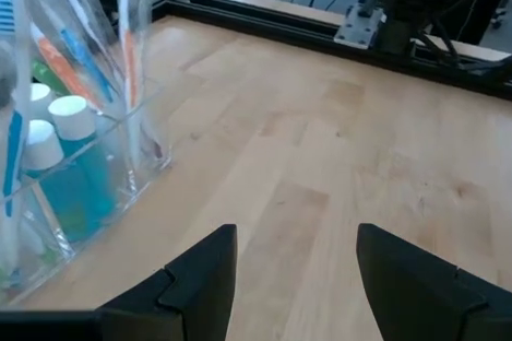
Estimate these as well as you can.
wrist frame vert delta from the gripper's centerline to the station @ [293, 274] (millimeters; positive means down): 100
end effector to the station @ [293, 274] axial (millimeters): 118
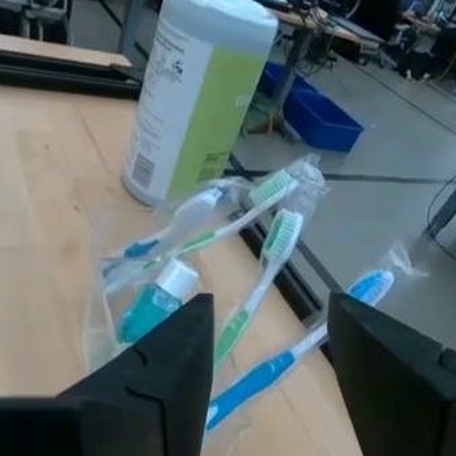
wrist frame vert delta from the gripper's centerline to the mouthwash bottle @ [149, 310] (millimeters; use signs: + is down): 89
end effector to the mouthwash bottle @ [149, 310] axial (millimeters): 152
